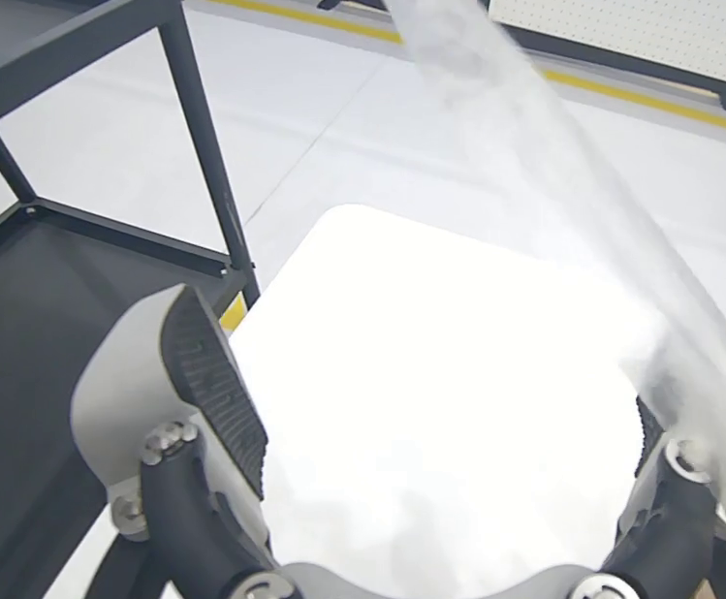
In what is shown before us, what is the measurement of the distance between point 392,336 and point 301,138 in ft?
4.540

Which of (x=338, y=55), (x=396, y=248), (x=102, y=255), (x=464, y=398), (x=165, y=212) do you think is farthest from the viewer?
(x=338, y=55)

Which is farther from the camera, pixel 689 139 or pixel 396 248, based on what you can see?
pixel 689 139

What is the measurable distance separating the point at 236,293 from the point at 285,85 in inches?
55.24

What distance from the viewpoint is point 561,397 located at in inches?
12.61

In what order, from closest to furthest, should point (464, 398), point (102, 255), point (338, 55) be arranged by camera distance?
point (464, 398) → point (102, 255) → point (338, 55)

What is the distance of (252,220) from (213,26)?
1300 millimetres

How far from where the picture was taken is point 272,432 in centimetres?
31.2

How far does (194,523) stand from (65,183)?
1583 mm

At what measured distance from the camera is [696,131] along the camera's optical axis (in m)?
1.714

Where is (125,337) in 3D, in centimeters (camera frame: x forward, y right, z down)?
(9.9, -4.7, 0.8)

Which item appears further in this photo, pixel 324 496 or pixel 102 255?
pixel 102 255

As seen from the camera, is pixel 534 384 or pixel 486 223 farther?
pixel 486 223

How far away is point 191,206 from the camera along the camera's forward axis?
1342 mm

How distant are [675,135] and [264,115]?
62.67 inches

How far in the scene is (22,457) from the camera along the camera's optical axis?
20.26 inches

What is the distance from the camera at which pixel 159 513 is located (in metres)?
0.077

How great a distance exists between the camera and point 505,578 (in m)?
0.252

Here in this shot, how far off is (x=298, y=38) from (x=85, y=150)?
1060 millimetres

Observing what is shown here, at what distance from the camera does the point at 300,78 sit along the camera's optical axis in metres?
1.850

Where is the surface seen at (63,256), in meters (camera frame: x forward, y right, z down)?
(0.703, -0.420, -0.061)

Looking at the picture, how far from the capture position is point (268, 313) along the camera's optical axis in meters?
0.373

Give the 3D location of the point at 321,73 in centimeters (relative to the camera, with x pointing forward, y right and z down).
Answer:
(187.7, -16.6, -90.5)
